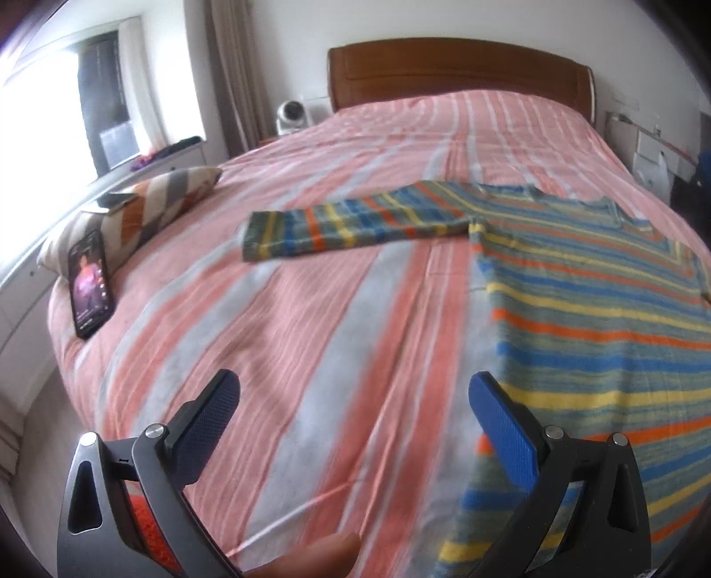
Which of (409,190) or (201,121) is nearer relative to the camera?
(409,190)

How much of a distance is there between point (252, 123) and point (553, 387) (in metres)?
2.376

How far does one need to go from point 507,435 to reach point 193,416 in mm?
100

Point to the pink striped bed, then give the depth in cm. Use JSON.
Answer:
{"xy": [338, 311], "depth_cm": 18.9}

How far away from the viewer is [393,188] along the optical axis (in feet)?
1.172

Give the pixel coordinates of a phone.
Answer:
[90,285]

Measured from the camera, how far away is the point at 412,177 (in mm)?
389

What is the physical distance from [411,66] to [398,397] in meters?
1.880

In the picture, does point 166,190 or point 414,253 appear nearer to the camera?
point 414,253

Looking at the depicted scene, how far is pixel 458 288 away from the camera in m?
0.192

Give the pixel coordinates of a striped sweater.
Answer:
[591,320]

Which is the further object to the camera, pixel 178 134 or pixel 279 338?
pixel 178 134

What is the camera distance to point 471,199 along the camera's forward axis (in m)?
0.314

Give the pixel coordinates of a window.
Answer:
(53,120)

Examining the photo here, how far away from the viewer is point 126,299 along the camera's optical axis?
0.757ft

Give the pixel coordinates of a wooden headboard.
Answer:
[458,67]

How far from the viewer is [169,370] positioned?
15.9 cm

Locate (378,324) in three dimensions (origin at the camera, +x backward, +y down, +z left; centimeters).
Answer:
(-17.6, 1.9, -1.7)

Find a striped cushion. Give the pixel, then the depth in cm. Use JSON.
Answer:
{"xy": [142, 214], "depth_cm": 33.4}

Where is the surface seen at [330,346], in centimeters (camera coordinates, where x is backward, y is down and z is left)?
(-16.7, 3.2, 1.3)

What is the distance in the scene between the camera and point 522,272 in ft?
0.628

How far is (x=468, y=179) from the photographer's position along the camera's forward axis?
1.249 feet

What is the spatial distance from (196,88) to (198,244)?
6.776 feet
